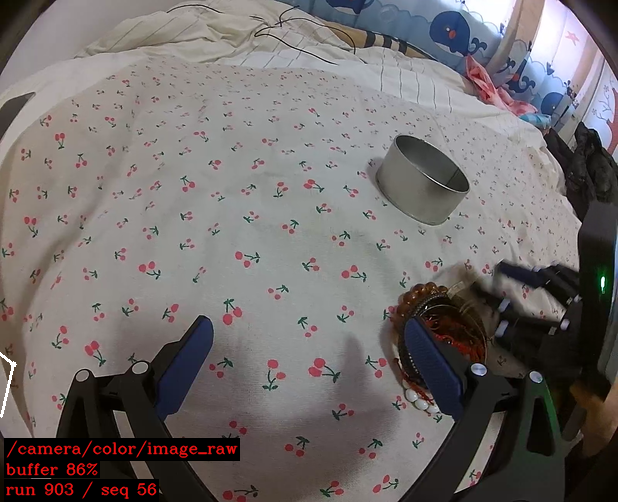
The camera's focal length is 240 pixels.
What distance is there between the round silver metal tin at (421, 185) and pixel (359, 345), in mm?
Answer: 151
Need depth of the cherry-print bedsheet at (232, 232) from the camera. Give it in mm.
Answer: 174
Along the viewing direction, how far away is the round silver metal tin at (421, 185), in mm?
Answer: 196
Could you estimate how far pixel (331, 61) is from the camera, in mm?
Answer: 490
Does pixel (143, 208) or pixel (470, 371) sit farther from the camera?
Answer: pixel (143, 208)
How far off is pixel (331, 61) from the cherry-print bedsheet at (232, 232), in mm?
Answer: 601
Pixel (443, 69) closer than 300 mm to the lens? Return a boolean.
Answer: false
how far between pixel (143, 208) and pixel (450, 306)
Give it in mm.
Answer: 266
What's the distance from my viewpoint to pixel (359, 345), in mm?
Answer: 144
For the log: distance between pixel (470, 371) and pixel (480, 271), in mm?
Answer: 182
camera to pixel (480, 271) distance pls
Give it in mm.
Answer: 196
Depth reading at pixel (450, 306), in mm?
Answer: 158
